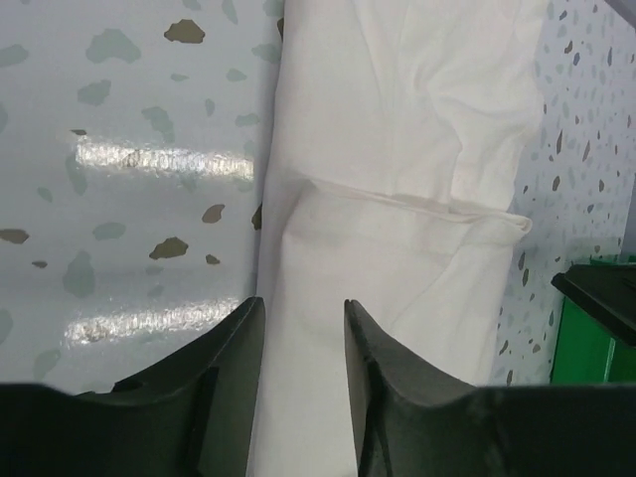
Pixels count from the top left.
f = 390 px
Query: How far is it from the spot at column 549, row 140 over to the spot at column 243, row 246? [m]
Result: 0.360 m
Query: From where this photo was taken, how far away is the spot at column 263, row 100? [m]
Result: 0.217 m
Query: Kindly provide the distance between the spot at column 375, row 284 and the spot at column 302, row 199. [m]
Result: 0.084 m
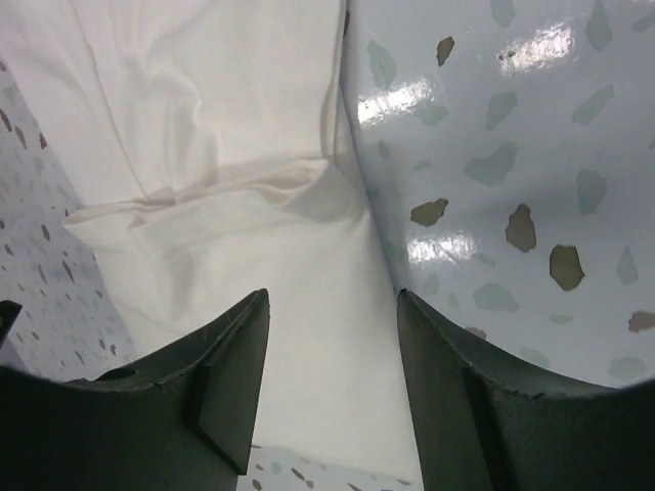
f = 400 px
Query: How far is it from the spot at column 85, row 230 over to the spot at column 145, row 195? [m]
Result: 0.062 m
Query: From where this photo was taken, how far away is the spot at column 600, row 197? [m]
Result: 0.147 m
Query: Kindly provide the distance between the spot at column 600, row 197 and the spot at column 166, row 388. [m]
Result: 0.156 m
